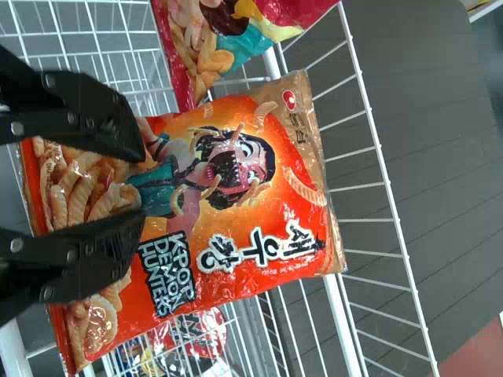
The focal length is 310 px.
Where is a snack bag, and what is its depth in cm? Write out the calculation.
Position in the image: (228, 186)
Edges: (158, 116), (207, 309)
Size in pixels = √((207 − 158)² + (309 − 116)²) = 199 px
Actual size ≈ 13.4 cm
Depth = focal length × actual size ÷ size in pixels = 310 × 13.4 ÷ 199 = 20.9 cm
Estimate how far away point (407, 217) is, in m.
0.614
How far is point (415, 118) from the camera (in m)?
0.665
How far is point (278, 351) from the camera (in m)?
0.483
